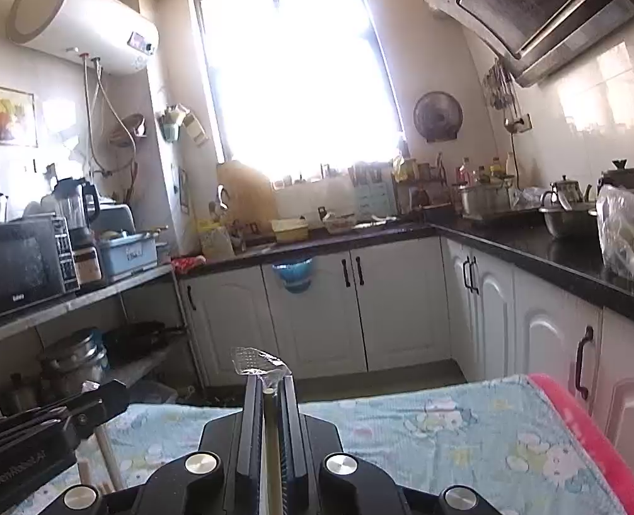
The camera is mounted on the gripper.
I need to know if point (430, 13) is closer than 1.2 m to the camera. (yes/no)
no
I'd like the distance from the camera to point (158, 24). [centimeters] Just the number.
221.7
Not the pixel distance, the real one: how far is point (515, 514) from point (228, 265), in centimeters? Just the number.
163.2
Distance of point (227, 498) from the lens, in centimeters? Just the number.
6.6
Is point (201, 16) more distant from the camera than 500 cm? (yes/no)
no
